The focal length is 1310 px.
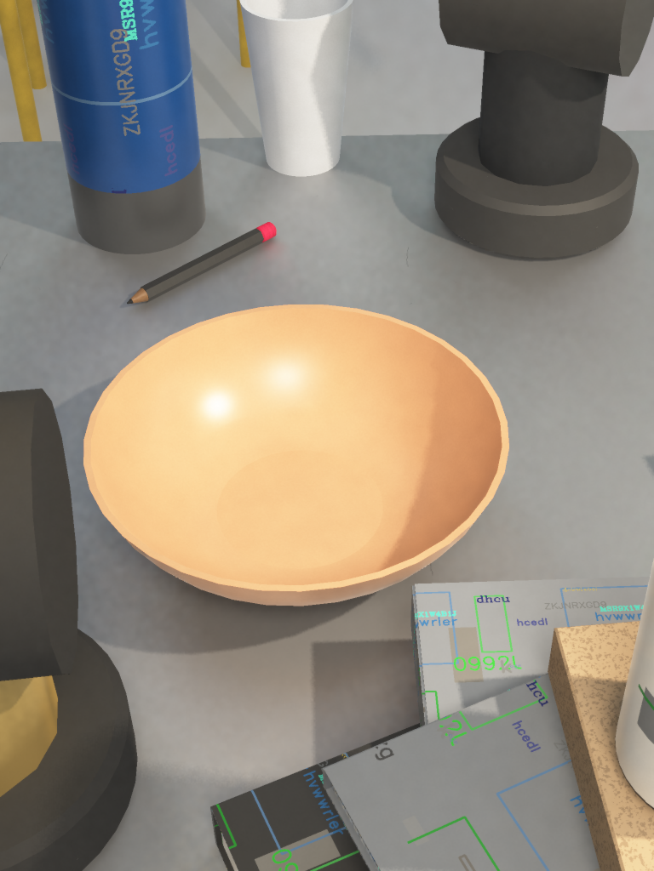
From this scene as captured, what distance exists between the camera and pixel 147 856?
46.3 cm

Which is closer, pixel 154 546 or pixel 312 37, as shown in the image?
pixel 154 546

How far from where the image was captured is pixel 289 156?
31.11 inches

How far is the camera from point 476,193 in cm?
71.8

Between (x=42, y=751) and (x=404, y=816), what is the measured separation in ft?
0.429

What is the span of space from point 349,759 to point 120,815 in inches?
3.85

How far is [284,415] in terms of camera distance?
0.621 metres

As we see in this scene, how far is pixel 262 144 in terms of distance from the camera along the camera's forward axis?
32.67 inches

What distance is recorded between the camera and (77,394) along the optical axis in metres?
0.651

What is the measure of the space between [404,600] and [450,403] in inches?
3.82

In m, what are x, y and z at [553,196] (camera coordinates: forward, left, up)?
(0.712, -0.124, 0.130)

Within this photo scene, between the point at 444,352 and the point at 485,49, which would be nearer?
the point at 444,352

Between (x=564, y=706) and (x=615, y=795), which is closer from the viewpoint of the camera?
(x=615, y=795)

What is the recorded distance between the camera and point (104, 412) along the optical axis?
0.568 meters

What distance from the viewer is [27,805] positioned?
439mm

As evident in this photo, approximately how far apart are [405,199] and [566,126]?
0.383 ft

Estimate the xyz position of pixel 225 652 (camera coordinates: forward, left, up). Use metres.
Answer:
(0.529, 0.041, -0.088)

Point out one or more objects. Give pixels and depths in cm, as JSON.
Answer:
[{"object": "bowl", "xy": [296, 452], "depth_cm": 61.0}, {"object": "cup", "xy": [300, 79], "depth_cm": 75.0}]
